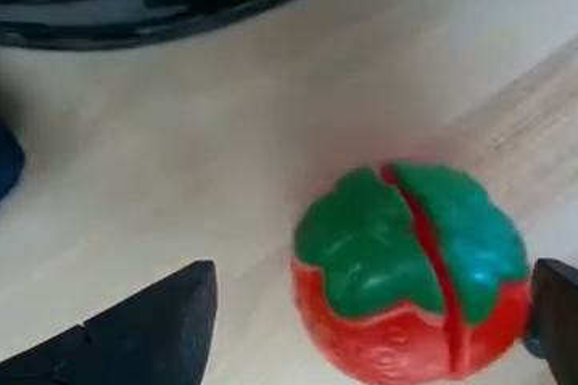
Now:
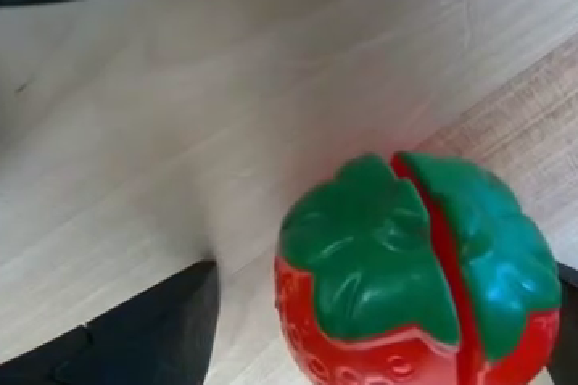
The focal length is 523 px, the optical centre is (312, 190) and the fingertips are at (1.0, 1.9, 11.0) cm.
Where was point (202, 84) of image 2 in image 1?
[222, 112]
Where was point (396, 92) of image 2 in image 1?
[391, 113]
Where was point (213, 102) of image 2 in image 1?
[231, 127]
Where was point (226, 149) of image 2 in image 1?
[242, 166]
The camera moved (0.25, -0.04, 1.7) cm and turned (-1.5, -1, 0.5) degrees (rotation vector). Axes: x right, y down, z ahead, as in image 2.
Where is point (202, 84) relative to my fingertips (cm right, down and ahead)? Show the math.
Same point in image 1: (222, 112)
Lens distortion: small
Corrected for the turn = (222, 112) rotated by (1.5, 1, -0.5) degrees = (230, 99)
Disparity in x = 230 - 202 = 28 px
Pixels from centre = 230 - 312 = -82 px
Depth = (focal length · move right - pixels from centre · move ahead) / disparity = (523 · 0.25 - (-82) · 1.7) / 28 = (130.75 - (-139.4)) / 28 = 270.15 / 28 = 9.6 cm
Right of the camera = (x - centre x) · depth / focal length = (202 - 312) · 9.6 / 523 = -2.0 cm
Down from the camera = (y - centre y) · depth / focal length = (84 - 190) · 9.6 / 523 = -1.9 cm
Offset = (right, down, depth) - fingertips = (-2.0, -1.9, 9.6) - (1.0, 1.9, 11.0) = (-3.0, -3.8, -1.4) cm
Is that point where the fingertips would close? no
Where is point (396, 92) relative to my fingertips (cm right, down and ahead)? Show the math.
Same point in image 1: (391, 113)
Lens distortion: small
Corrected for the turn = (391, 113) rotated by (1.5, 1, -0.5) degrees = (400, 98)
Disparity in y = 98 - 92 = 6 px, too small to triangulate
Estimated depth ≈ 9.9 cm
Right of the camera = (x - centre x) · depth / focal length = (396 - 312) · 9.9 / 523 = 1.6 cm
Down from the camera = (y - centre y) · depth / focal length = (92 - 190) · 9.9 / 523 = -1.9 cm
Offset = (right, down, depth) - fingertips = (1.6, -1.9, 9.9) - (1.0, 1.9, 11.0) = (0.6, -3.8, -1.1) cm
Is that point where the fingertips would close? no
